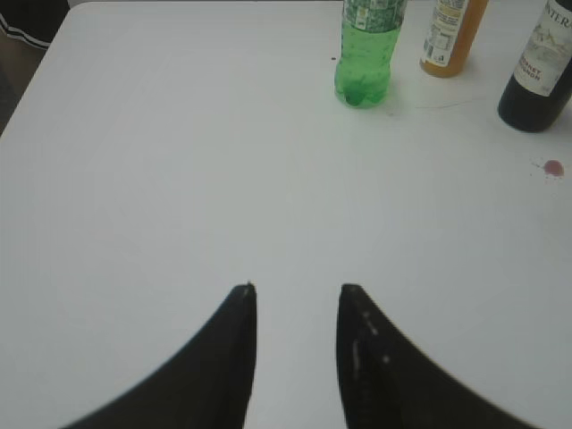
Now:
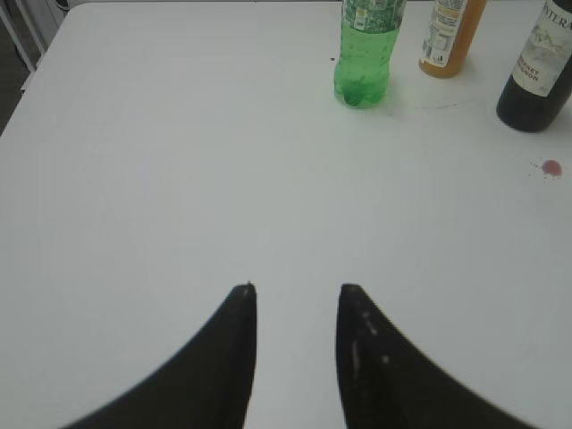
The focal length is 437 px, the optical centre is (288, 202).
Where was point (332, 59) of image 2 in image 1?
[333, 58]
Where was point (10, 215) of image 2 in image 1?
[9, 215]
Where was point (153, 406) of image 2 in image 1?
on the gripper
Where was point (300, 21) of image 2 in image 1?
[301, 20]
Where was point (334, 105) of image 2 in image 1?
[335, 105]
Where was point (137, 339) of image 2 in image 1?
[136, 339]
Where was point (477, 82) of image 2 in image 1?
[479, 82]
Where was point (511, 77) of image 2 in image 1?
[513, 76]
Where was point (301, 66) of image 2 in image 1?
[302, 66]
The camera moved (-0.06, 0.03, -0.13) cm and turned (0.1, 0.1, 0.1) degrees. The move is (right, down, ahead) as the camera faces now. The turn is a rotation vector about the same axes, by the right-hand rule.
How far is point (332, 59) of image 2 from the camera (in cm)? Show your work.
In image 1: (333, 58)
Lens distortion: small
With the camera's turn undone = (333, 58) rotated by (-0.1, -0.1, -0.1) degrees = (332, 59)
Parallax in x = 332 − 332 = 0 px, too small to triangulate
Depth ≈ 51.6 cm
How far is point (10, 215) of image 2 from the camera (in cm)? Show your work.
In image 1: (9, 215)
Lens distortion: small
With the camera's turn undone = (9, 215) rotated by (-0.1, -0.1, -0.1) degrees = (8, 216)
Parallax in x = 8 − 10 = -2 px, too small to triangulate
Depth ≈ 35.2 cm
